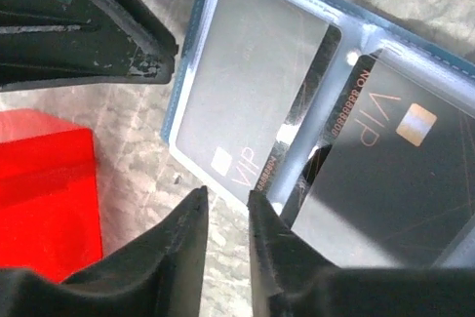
What is the position of the dark VIP card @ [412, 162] in centimeters, measured from the camera along the axes x right, y down, z forward? (5.2, 0.5, 12.9)
